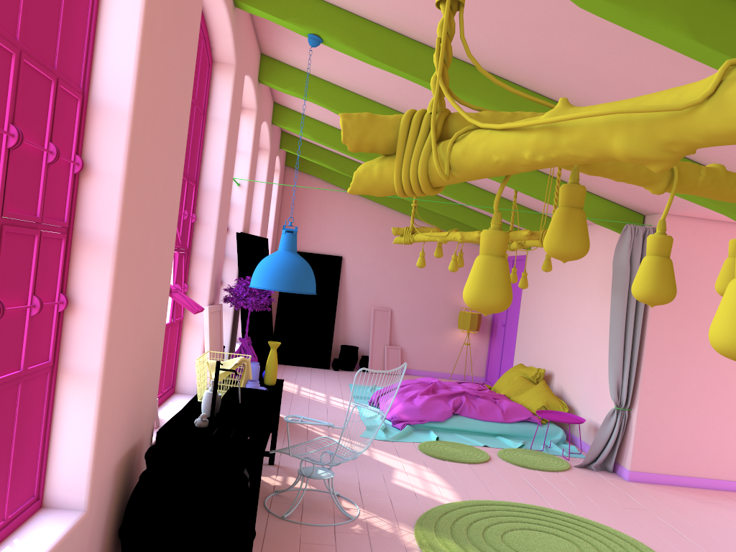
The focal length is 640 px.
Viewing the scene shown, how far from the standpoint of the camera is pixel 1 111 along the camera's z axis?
2.11m

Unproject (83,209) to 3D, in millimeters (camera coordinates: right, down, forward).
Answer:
(-1247, -323, 2789)

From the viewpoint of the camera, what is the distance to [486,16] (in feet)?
13.6

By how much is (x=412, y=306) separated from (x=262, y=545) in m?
8.74

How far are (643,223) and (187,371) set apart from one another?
522 cm

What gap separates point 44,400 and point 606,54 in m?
3.73

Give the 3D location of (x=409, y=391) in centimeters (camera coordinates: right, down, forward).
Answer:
(58, 153, 901)

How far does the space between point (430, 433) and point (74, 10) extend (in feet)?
21.1

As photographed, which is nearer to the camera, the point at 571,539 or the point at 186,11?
the point at 186,11

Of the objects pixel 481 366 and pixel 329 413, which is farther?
pixel 481 366

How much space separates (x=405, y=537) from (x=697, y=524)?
294 centimetres

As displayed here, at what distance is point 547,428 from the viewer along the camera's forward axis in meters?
8.12

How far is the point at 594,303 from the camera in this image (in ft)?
27.2

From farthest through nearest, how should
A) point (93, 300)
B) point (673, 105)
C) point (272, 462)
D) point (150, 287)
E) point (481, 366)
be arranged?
point (481, 366), point (272, 462), point (150, 287), point (93, 300), point (673, 105)

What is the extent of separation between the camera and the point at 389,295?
12.7 meters

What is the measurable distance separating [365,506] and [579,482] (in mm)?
2649

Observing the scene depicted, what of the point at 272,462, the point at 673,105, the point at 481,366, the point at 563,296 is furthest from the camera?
the point at 481,366

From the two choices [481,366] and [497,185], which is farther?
[481,366]

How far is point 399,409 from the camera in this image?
326 inches

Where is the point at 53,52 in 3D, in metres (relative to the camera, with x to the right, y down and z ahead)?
(-1.20, -0.89, 2.44)

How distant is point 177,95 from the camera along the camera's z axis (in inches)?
139

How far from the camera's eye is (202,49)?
496 centimetres

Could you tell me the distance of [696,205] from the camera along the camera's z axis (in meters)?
6.21
